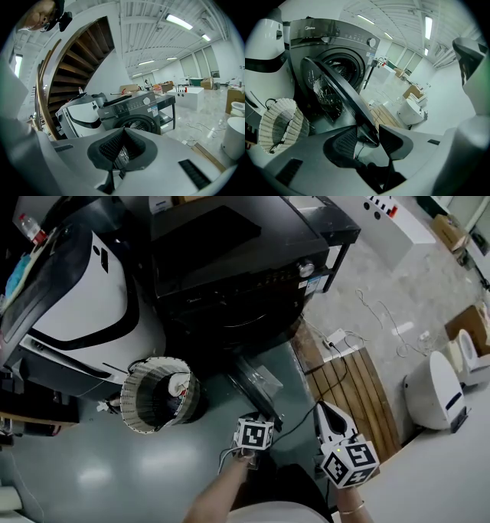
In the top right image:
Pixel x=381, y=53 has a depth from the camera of 5.73 m.
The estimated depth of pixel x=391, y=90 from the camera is 2.49 m.
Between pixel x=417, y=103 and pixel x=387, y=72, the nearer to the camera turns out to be pixel x=417, y=103.
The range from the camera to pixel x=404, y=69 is 5.38 m.
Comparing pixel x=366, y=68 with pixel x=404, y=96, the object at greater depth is pixel x=404, y=96.
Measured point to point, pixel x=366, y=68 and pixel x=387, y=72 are 2.07 m apart.
